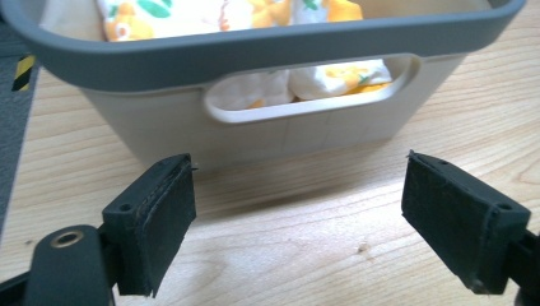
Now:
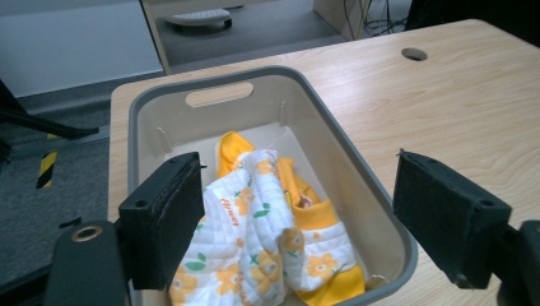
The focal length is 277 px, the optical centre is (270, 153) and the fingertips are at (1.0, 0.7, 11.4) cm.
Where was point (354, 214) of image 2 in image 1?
[393, 13]
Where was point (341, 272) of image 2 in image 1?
[370, 85]
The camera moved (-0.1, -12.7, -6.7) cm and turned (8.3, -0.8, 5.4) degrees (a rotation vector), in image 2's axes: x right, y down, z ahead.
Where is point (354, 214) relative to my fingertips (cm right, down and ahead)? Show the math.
Match in image 1: (393, 13)
Lens distortion: small
Without the rotation = (393, 13) rotated by (-8.3, 0.8, -5.4) degrees = (379, 49)
Disparity in y = 49 - 214 = -165 px
Pixels from centre = 49 - 153 = -104 px
Depth = (focal length * move down - pixels from centre * move ahead) / disparity = (277 * (-12.7) - (-104) * (-6.7)) / (-165) = (-3517.9 - 696.8) / (-165) = -4214.7 / (-165) = 25.5 cm
Right of the camera = (x - centre x) * depth / focal length = (354 - 270) * 25.5 / 277 = 7.7 cm
Down from the camera = (y - centre y) * depth / focal length = (214 - 153) * 25.5 / 277 = 5.6 cm
From the fingertips = (right, down, depth) - fingertips = (7.7, 5.6, 25.5) - (1.0, 0.7, 11.4) = (6.7, 4.9, 14.1) cm
If I closed now, would that point be between the fingertips? no
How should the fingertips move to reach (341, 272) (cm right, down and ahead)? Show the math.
Match in image 1: (370, 85)
Lens distortion: small
Without the rotation = (370, 85) rotated by (-8.3, 0.8, -5.4) degrees = (367, 117)
Disparity in y = 117 - 272 = -155 px
Pixels from centre = 117 - 153 = -36 px
Depth = (focal length * move down - pixels from centre * move ahead) / disparity = (277 * (-12.7) - (-36) * (-6.7)) / (-155) = (-3517.9 - 241.2) / (-155) = -3759.1 / (-155) = 24.3 cm
Right of the camera = (x - centre x) * depth / focal length = (341 - 270) * 24.3 / 277 = 6.2 cm
Down from the camera = (y - centre y) * depth / focal length = (272 - 153) * 24.3 / 277 = 10.4 cm
From the fingertips = (right, down, depth) - fingertips = (6.2, 10.4, 24.3) - (1.0, 0.7, 11.4) = (5.2, 9.7, 12.9) cm
If I closed now, would that point be between the fingertips? no
